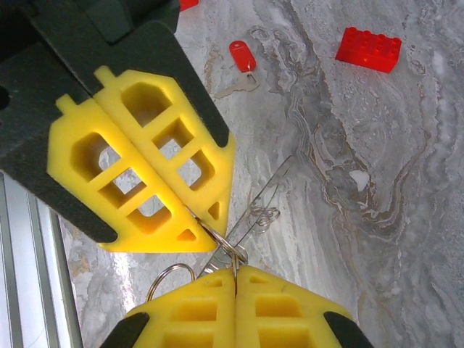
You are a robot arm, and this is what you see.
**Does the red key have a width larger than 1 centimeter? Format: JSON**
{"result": true}

